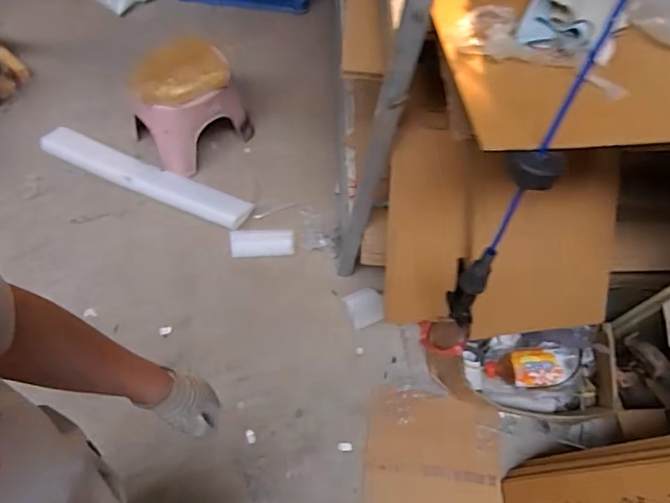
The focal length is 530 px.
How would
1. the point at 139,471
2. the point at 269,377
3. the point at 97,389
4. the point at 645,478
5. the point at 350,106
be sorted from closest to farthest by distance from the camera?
the point at 97,389 < the point at 645,478 < the point at 139,471 < the point at 269,377 < the point at 350,106

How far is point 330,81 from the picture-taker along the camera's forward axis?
6.192ft

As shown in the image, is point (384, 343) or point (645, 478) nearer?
point (645, 478)

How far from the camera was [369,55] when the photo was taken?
1.570m

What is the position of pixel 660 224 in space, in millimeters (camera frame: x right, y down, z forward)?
(774, -65, 1255)

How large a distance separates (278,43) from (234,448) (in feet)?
4.606

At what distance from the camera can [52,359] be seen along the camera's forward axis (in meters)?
0.468

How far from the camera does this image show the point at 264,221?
1.667 m

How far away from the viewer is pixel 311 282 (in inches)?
61.40

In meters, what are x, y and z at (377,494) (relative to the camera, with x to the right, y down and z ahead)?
(0.107, 0.613, 1.320)

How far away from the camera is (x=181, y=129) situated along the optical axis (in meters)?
1.557

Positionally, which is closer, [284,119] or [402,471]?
[402,471]

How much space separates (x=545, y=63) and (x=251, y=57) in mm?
1386

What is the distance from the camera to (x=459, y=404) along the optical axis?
139.8 centimetres

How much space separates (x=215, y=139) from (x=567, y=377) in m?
1.295

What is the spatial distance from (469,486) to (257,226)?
953 millimetres

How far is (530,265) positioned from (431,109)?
0.400 m

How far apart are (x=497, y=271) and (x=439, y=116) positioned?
1.158 ft

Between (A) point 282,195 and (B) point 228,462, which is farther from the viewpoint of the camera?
(A) point 282,195

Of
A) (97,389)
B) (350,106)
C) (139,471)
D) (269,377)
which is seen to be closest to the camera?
(97,389)

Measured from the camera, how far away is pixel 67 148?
1.676 m

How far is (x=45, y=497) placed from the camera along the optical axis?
12.25 inches

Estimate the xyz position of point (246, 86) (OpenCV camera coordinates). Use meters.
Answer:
(-0.316, -0.588, 1.873)
